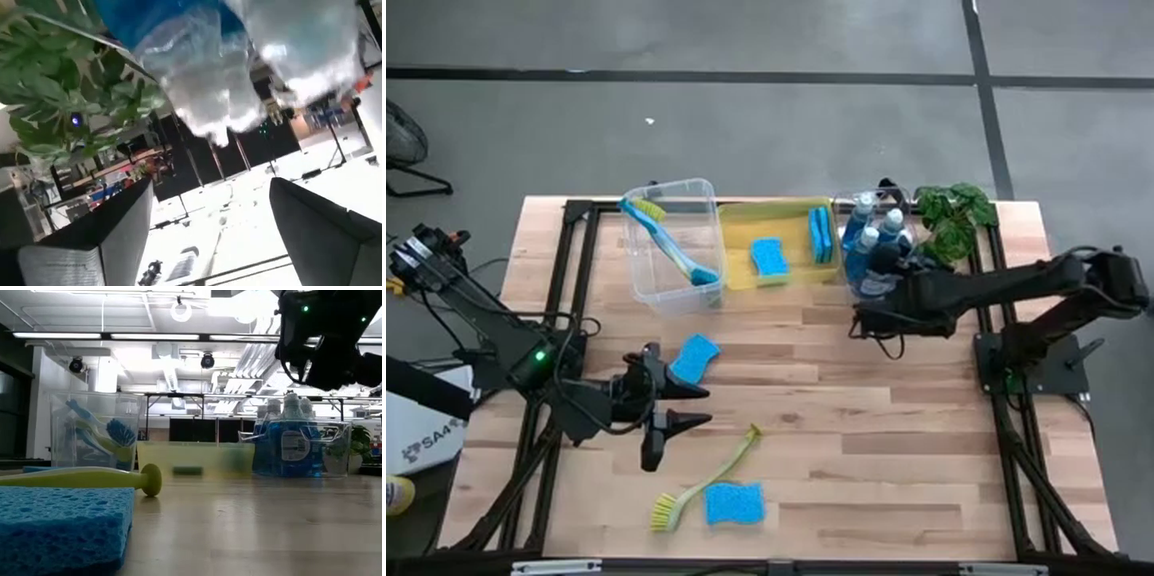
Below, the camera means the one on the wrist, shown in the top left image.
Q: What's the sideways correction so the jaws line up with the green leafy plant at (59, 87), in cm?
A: The lateral shift required before the jaws line up with the green leafy plant at (59, 87) is 11.2 centimetres to the left.
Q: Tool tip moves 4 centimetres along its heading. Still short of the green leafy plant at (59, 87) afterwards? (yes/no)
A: Yes.
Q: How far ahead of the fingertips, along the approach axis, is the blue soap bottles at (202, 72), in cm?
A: Moving straight along its axis, the tool tip reaches the level of the blue soap bottles at (202, 72) after 2.9 centimetres.
